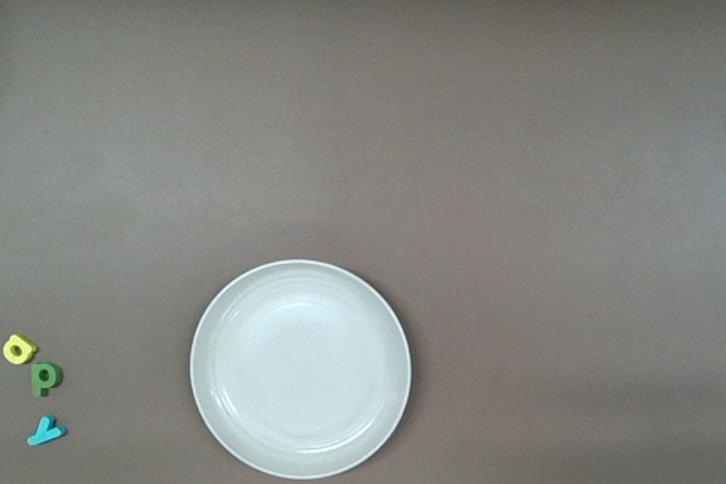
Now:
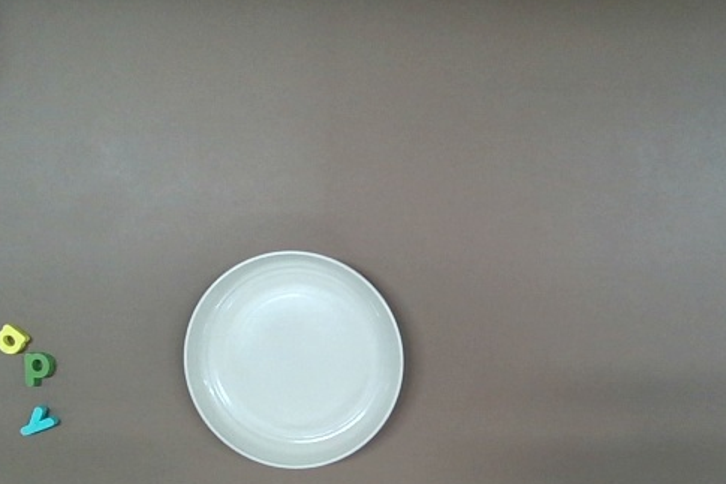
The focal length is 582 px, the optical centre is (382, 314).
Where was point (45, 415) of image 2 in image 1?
[52, 425]
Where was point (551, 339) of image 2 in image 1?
[560, 347]
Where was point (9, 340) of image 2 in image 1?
[16, 351]
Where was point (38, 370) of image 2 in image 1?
[44, 381]
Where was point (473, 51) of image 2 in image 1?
[480, 58]
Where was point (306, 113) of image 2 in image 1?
[311, 121]
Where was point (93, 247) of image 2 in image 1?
[99, 257]
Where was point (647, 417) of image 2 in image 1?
[659, 426]
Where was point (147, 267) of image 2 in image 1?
[153, 276]
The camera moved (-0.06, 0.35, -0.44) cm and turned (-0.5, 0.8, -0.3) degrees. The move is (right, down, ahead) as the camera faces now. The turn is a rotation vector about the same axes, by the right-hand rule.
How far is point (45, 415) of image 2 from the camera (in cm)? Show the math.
Match in image 1: (52, 425)
Lens distortion: small
Corrected for the turn = (52, 425) rotated by (0.5, -0.8, 0.3) degrees = (41, 419)
Disparity in x = 41 - 45 = -4 px, too small to triangulate
Estimated depth: about 55.6 cm
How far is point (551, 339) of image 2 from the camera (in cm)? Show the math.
Match in image 1: (560, 347)
Lens distortion: small
Corrected for the turn = (560, 347) rotated by (0.5, -0.8, 0.3) degrees = (551, 343)
Disparity in y = 343 - 339 = 4 px, too small to triangulate
Estimated depth: about 53.3 cm
